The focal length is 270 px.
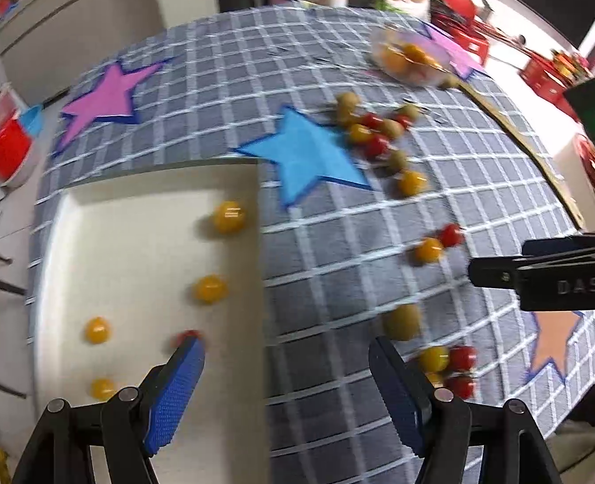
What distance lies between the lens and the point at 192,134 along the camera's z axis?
26.2 cm

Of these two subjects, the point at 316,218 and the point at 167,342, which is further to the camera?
the point at 316,218

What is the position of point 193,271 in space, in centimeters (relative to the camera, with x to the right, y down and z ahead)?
(-8.2, 2.3, 20.5)

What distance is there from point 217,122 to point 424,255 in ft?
0.801

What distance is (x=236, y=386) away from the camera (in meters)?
0.174

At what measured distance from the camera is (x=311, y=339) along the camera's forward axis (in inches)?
7.59

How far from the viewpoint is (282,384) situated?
0.179 m

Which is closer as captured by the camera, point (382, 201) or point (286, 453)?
point (286, 453)

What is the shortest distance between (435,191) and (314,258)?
14.6 centimetres

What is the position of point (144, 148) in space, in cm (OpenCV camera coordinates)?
(-16.6, -10.7, 25.4)

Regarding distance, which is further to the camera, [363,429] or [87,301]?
[87,301]

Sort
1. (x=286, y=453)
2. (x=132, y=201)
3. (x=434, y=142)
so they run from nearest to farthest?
(x=286, y=453) < (x=132, y=201) < (x=434, y=142)

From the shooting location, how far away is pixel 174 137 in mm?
260

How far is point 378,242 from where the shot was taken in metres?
0.224

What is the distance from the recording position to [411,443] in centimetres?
5.9

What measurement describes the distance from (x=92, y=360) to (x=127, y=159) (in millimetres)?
209

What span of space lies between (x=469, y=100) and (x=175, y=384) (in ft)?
1.562

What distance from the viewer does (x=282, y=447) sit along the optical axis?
160mm

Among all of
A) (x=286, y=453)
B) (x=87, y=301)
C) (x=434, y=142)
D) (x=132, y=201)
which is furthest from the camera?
(x=434, y=142)

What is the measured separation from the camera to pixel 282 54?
0.326 meters

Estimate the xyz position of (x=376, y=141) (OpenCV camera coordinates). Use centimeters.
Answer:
(7.6, -9.8, 24.4)

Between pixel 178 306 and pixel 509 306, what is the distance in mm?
307

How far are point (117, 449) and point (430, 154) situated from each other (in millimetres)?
332
